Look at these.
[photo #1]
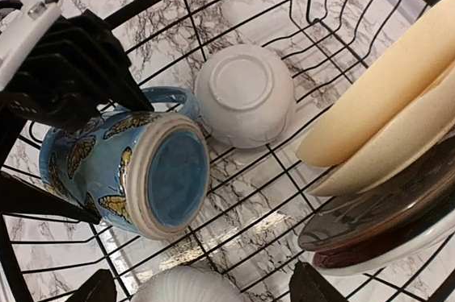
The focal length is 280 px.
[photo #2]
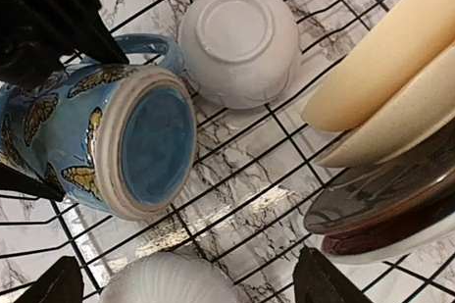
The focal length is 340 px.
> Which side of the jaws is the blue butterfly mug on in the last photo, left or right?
left
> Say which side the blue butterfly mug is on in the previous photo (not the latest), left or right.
left
